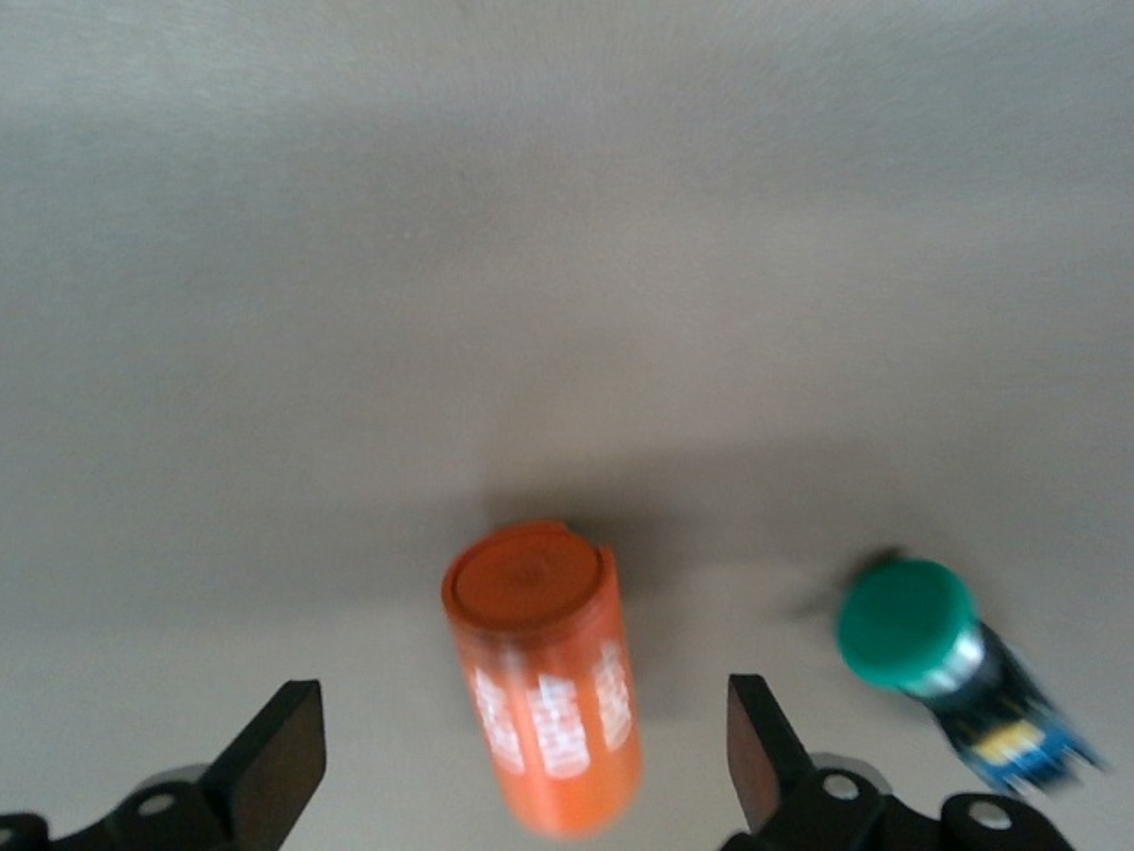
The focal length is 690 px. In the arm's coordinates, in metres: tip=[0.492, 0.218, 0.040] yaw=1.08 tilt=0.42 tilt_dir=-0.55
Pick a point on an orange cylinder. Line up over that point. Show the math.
Orange cylinder: pixel (546, 683)
Spot straight below the gripper: (530, 684)
Gap right in the image ≈ 0.004 m
Gap up in the image ≈ 0.000 m
Image right, in the arm's axes = (cos(yaw), sin(yaw)) = (cos(1.08), sin(1.08)) = (0.471, 0.882)
Image up, in the arm's axes = (-sin(yaw), cos(yaw)) = (-0.882, 0.471)
Move = gap right × image right + gap up × image up = 0.004 × (0.471, 0.882) + 0.000 × (-0.882, 0.471) = (0.002, 0.004) m
Target = tip + move = (0.492, 0.218) + (0.002, 0.004) = (0.494, 0.222) m
Length of the move = √(0.002² + 0.004²) = 0.004 m
Already lined up (within 0.02 m)? 0.004 < 0.02, so yes
